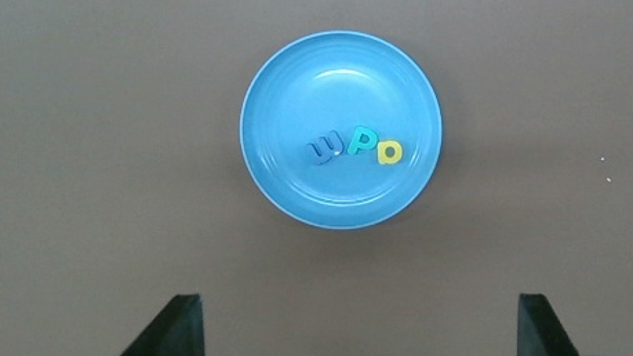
So how far away from us is the blue plate at (341,112) in this picture?
A. 54 cm
B. 89 cm
A.
Give your best guess for how wide the blue plate at (341,112) is.
A. 20 cm
B. 2 cm
C. 9 cm
D. 4 cm
A.
